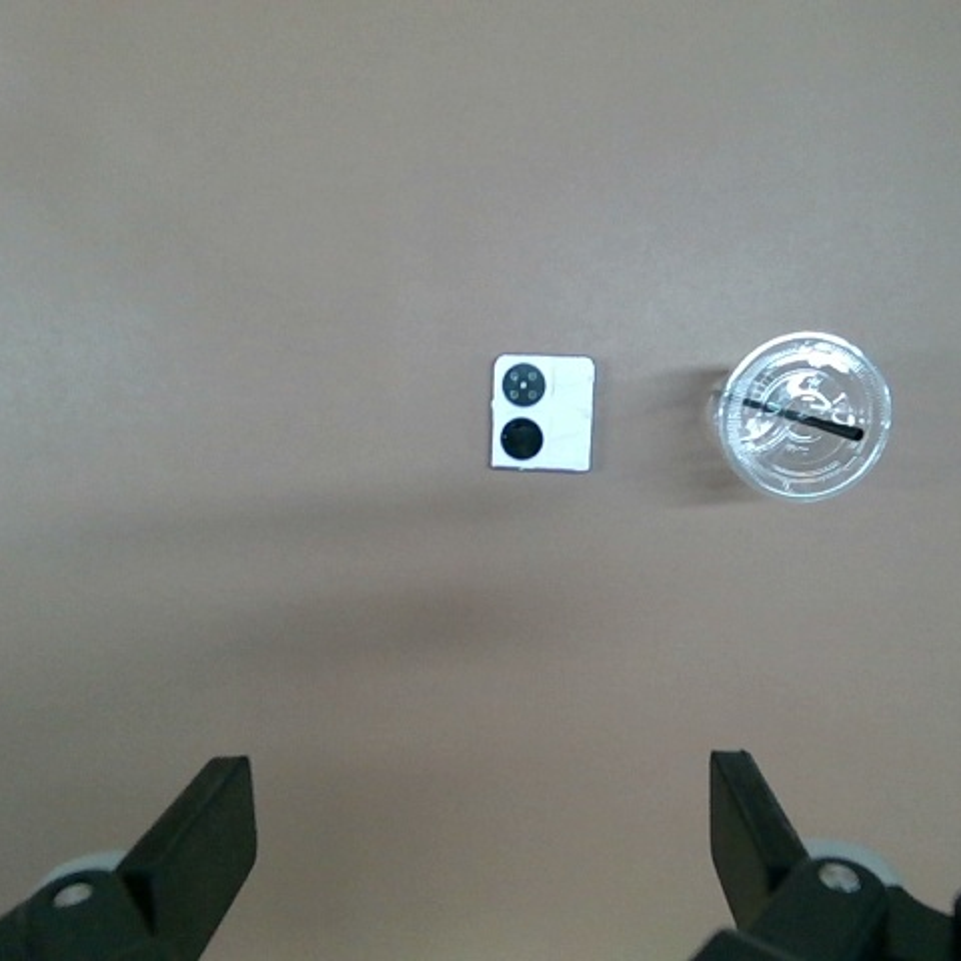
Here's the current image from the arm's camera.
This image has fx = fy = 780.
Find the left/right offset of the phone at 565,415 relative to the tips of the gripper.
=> right 39 mm
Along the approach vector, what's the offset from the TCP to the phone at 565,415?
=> 438 mm
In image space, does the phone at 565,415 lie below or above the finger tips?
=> above
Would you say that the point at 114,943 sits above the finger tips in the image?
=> no
